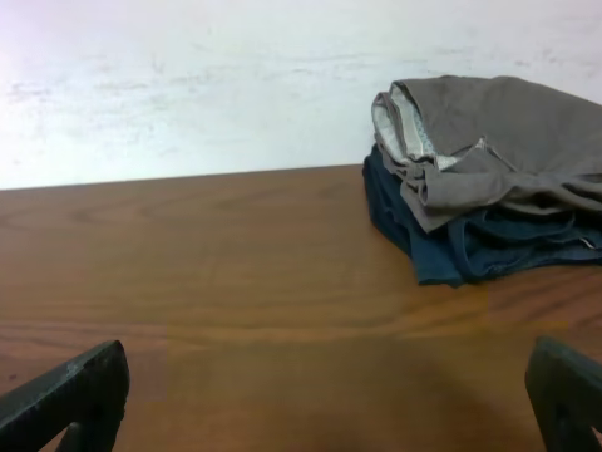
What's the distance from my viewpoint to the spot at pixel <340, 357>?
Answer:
12.1 inches.
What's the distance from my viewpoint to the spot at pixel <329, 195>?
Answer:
21.2 inches.
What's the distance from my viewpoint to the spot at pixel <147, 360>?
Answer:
12.9 inches.
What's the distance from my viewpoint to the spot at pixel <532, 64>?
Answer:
20.9 inches.
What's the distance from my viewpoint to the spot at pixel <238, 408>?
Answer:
11.0 inches.
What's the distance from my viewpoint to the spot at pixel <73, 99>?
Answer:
23.0 inches.
